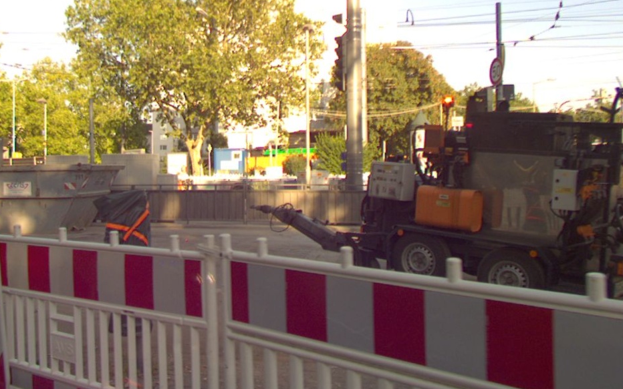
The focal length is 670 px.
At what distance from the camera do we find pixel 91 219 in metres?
15.5

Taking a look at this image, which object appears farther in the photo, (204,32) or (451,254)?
(204,32)

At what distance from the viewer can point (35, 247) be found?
38.7ft

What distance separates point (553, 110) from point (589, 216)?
1107 millimetres

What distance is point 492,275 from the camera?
7.87 meters

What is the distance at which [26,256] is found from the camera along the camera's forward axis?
10470 millimetres

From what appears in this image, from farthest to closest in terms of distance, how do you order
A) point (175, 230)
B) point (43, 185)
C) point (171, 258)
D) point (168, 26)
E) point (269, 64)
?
point (269, 64) → point (168, 26) → point (175, 230) → point (43, 185) → point (171, 258)

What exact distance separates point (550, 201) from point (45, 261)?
7.08 meters

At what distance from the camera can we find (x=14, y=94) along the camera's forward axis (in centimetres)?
6426

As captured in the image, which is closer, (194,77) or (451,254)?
(451,254)

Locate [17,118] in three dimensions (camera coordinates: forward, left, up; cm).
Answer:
(6146, 2865, 720)

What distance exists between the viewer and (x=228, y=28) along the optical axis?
1867 inches

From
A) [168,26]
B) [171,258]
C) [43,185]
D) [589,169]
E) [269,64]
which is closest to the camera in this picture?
[589,169]

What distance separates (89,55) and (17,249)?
111ft

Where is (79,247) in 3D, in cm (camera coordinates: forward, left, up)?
(1169, 421, -96)

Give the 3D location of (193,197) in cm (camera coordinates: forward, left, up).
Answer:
(1578, 285, -8)

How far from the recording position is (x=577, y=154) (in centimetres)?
686

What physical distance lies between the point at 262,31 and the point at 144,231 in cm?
4925

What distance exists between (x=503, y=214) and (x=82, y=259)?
628 cm

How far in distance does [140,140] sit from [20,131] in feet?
57.5

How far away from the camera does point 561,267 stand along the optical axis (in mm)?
6754

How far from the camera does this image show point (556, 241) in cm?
700

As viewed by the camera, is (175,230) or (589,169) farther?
(175,230)
